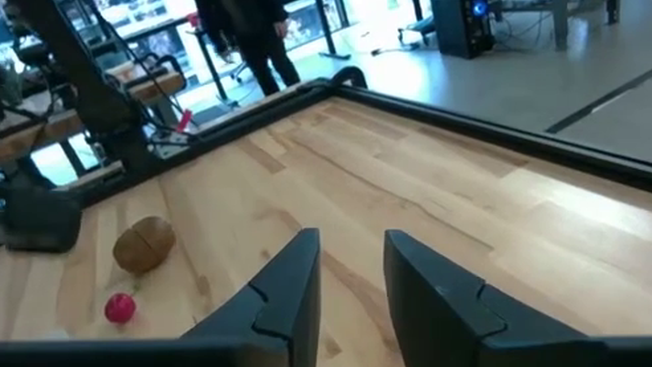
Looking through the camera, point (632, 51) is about 275.5 centimeters away.
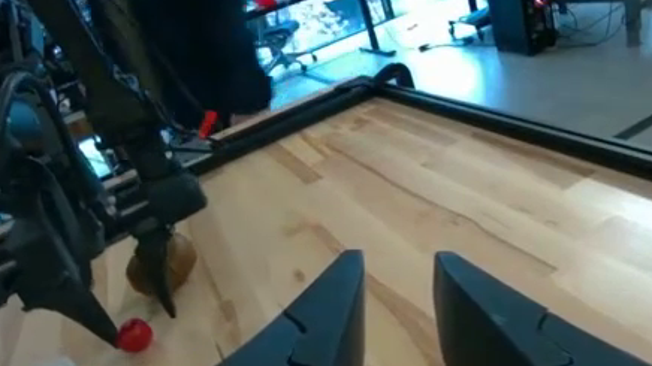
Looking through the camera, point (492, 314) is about 7.4 centimeters away.
